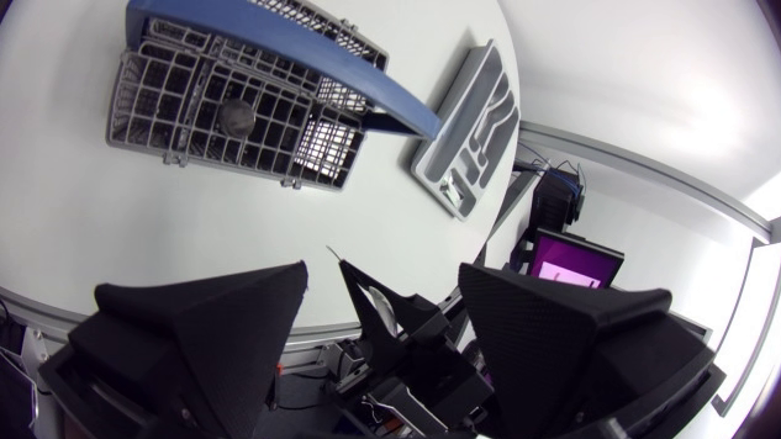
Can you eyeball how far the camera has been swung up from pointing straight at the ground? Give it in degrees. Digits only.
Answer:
52
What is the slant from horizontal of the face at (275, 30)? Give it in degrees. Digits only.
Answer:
5
